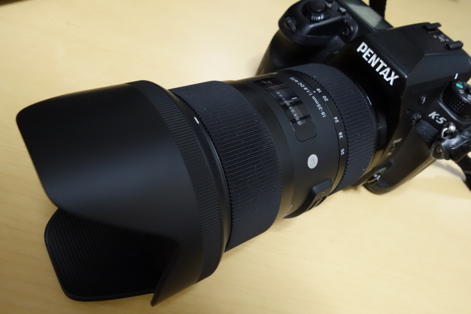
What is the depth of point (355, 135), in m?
0.202
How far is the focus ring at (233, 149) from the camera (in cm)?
17.3
